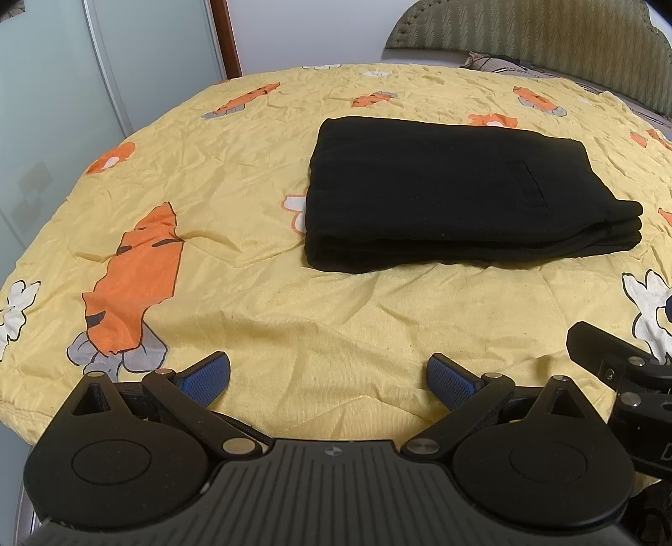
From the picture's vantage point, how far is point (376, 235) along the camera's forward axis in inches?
6.72

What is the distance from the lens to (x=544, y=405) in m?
0.07

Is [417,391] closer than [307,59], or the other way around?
[417,391]

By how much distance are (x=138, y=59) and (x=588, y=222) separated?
117.6 centimetres

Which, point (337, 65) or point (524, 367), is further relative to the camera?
point (337, 65)

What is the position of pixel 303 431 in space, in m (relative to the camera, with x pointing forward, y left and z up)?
(0.132, 0.014, -0.069)

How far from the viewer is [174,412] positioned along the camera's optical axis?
0.07 m

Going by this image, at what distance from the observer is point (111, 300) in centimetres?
18.1

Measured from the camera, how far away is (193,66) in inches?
39.07

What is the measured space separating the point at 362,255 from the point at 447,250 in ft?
0.17

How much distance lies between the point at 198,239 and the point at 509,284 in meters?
0.23

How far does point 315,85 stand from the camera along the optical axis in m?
0.53

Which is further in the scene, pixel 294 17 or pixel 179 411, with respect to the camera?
pixel 294 17

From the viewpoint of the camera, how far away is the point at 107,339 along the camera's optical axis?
16.8cm

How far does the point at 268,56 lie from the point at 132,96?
805 mm

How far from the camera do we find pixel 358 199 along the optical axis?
19.5 centimetres

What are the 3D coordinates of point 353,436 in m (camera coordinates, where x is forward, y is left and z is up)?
(0.129, -0.009, -0.070)

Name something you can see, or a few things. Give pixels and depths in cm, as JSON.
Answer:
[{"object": "yellow quilt", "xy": [293, 315], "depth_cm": 15.9}, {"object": "black pants", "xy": [454, 197], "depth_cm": 19.3}]
